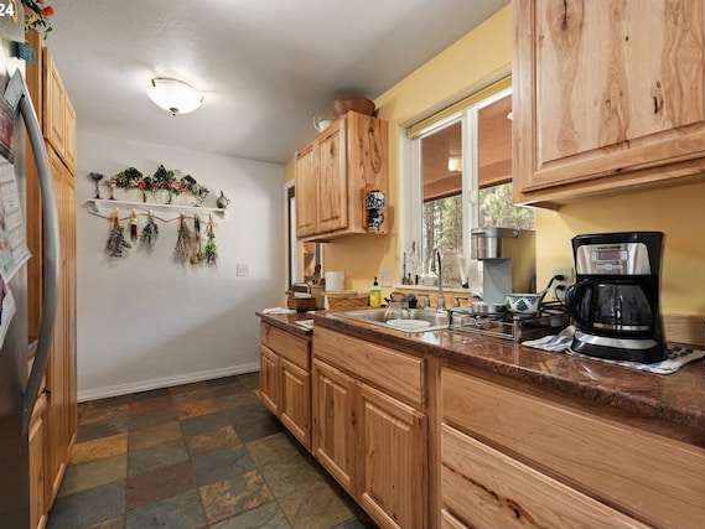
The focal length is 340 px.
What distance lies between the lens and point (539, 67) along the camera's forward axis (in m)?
1.09

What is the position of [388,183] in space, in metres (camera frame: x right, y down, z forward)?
(0.25, -0.55, 2.29)

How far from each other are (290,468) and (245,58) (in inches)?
93.1

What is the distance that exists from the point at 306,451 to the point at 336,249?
5.12 feet

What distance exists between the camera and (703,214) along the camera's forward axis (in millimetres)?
996

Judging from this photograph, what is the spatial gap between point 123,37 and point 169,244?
195cm

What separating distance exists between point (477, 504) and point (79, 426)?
9.29 ft

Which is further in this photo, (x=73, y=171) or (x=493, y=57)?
(x=73, y=171)

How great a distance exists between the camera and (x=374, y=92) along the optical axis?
7.58ft

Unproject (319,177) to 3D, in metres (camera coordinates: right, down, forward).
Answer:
(-0.25, -0.64, 2.48)

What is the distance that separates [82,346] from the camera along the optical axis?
117 inches

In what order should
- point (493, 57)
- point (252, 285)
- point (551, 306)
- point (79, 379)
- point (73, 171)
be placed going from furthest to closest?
point (252, 285) → point (79, 379) → point (73, 171) → point (493, 57) → point (551, 306)

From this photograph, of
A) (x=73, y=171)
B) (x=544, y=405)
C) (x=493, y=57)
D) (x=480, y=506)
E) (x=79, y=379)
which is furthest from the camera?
(x=79, y=379)

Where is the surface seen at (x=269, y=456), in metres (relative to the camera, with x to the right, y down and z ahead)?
(-0.50, 1.16, 2.04)

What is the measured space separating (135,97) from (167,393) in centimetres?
249

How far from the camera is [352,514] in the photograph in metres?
1.57

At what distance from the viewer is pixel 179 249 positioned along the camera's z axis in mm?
3360

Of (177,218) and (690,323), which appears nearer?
(690,323)

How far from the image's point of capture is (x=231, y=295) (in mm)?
3656

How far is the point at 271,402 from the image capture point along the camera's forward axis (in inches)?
92.5

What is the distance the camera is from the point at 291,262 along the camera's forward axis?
13.0ft

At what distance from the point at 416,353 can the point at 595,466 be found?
0.56 m
